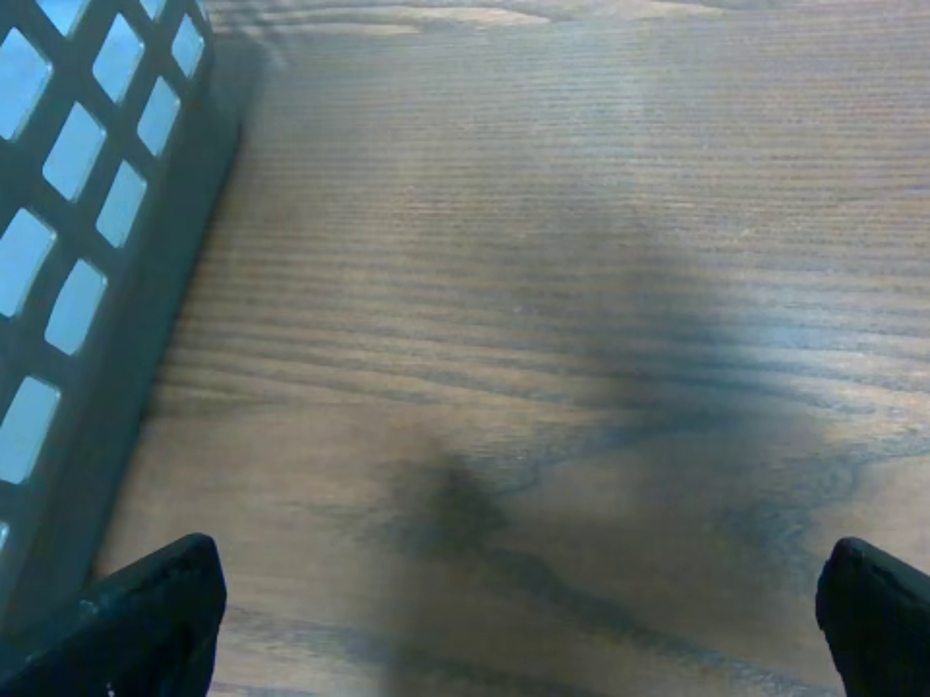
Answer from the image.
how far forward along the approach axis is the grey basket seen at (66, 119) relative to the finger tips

4.0 in

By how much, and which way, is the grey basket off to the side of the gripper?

Left by 4.6 in

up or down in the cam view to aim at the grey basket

Up

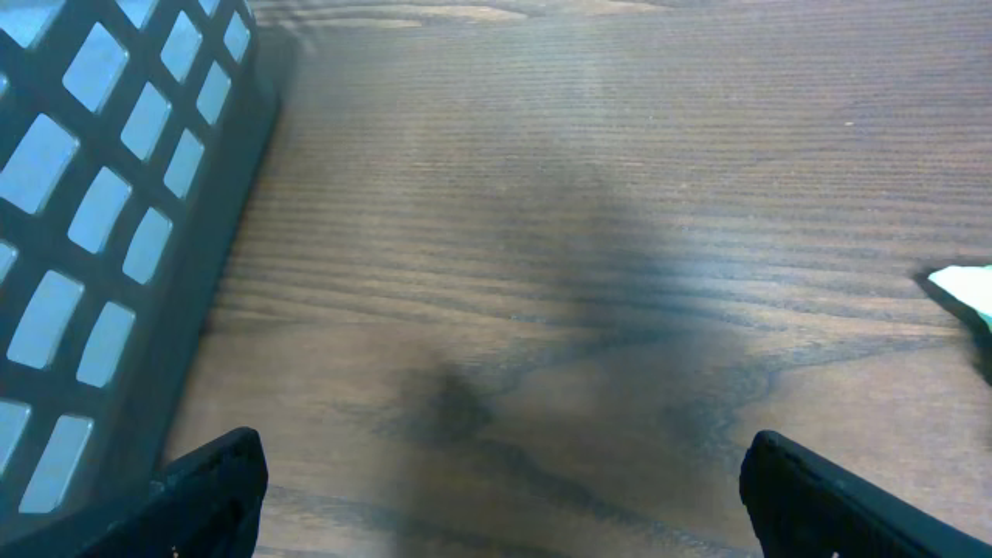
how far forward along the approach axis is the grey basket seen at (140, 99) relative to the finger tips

4.0 in

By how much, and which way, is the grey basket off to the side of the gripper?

Left by 4.6 in

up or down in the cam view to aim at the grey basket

Up

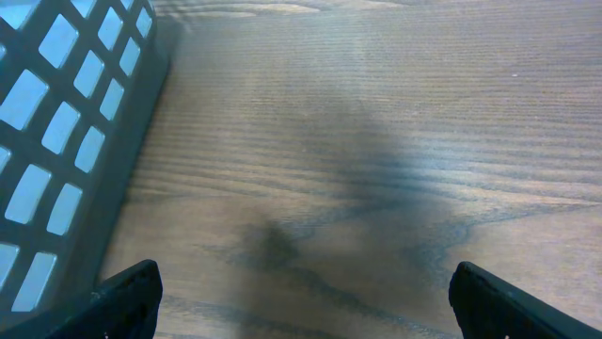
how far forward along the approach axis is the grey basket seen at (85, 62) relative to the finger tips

4.0 in

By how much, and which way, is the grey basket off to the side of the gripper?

Left by 4.6 in

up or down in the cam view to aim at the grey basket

Up

